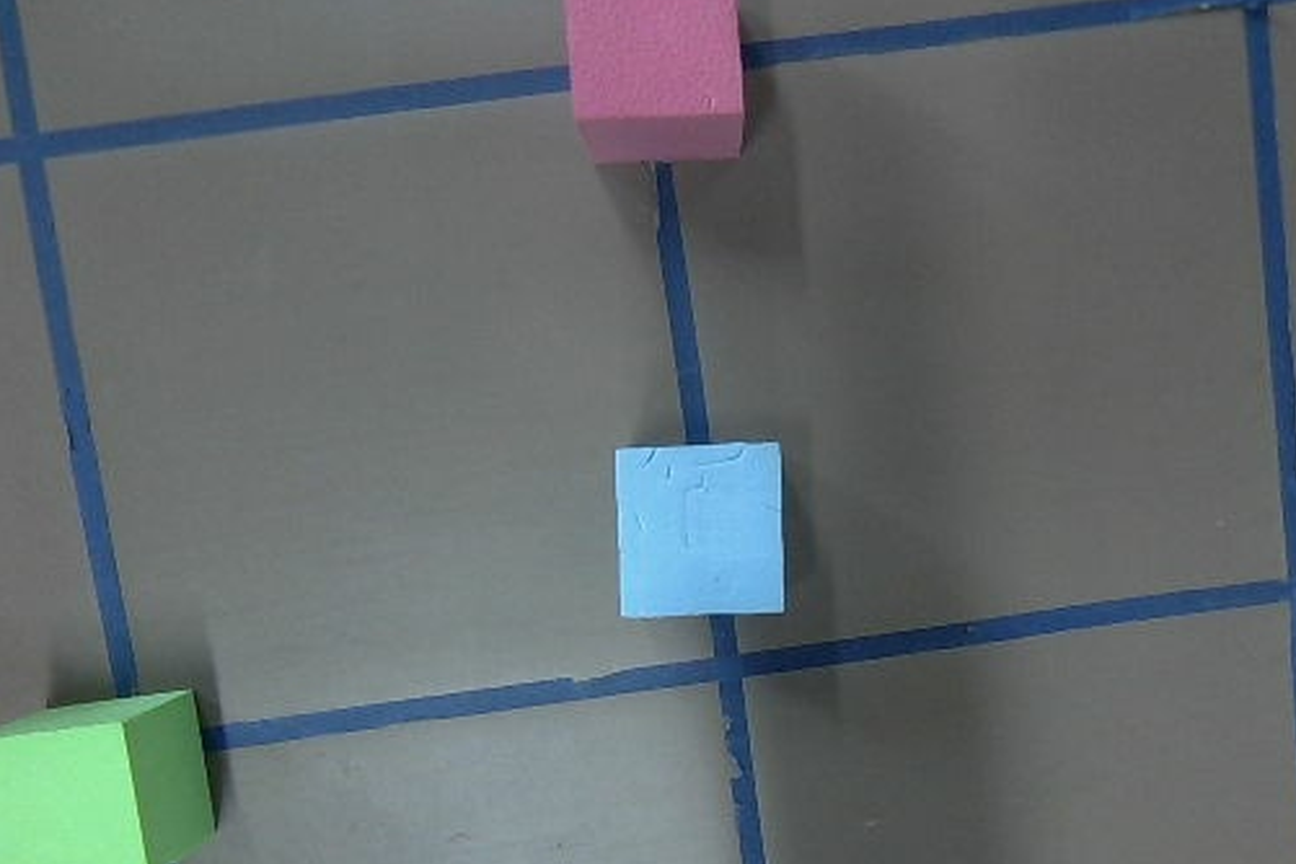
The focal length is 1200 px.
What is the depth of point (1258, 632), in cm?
49.9
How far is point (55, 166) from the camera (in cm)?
46.0
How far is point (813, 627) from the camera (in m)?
0.492
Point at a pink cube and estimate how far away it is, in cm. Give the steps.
Position in the image: (650, 37)
Endpoints: (569, 69), (738, 63)
Apparent span = √((738 − 569)² + (69 − 63)²) = 169 px
Actual span ≈ 5.8 cm
Depth = focal length × actual span / apparent span = 1200 × 5.8 / 169 = 41.2 cm
